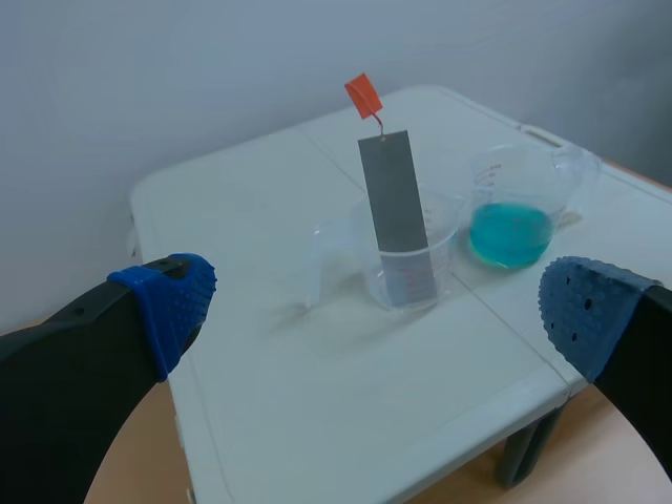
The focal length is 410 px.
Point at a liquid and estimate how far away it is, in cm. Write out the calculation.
Position in the image: (509, 233)
Edge pixels: (470, 226), (549, 242)
Span in pixels = √((549 − 470)² + (242 − 226)²) = 81 px
True span ≈ 7.3 cm
Distance from the camera = focal length × true span ÷ span in pixels = 410 × 7.3 ÷ 81 = 37.0 cm
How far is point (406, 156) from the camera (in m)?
0.362
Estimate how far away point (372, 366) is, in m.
0.336
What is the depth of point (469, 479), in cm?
47.5
